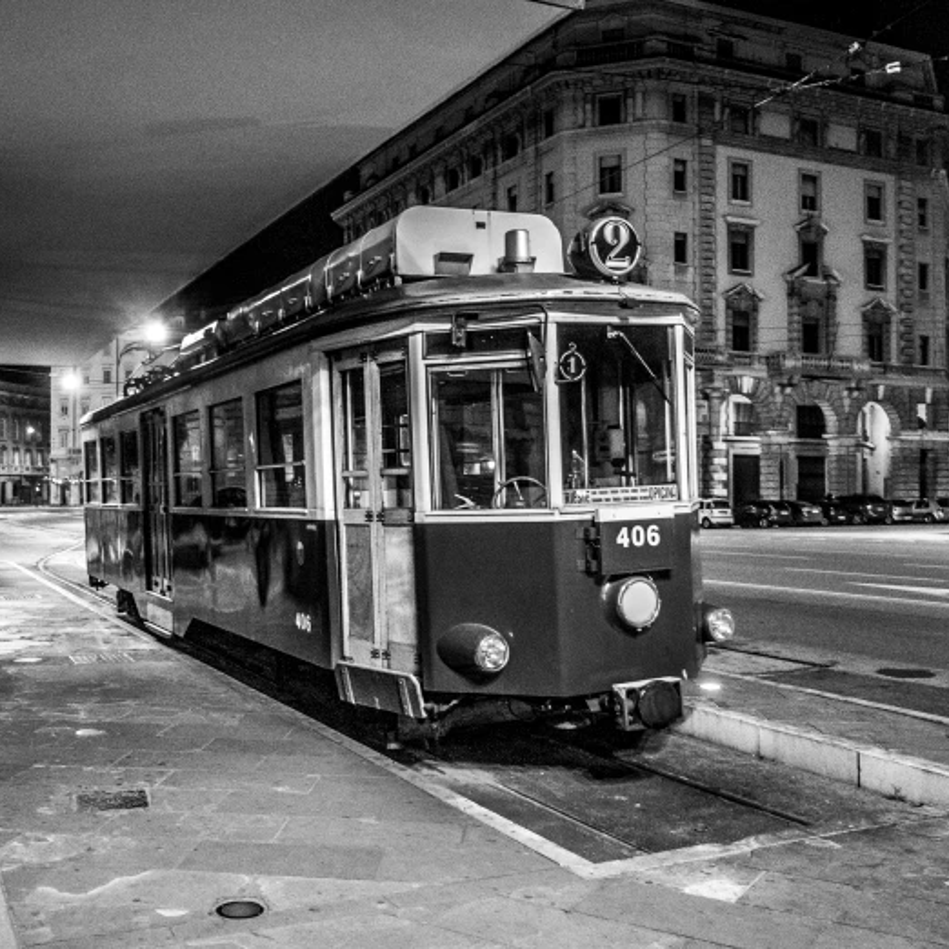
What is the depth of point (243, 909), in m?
4.35
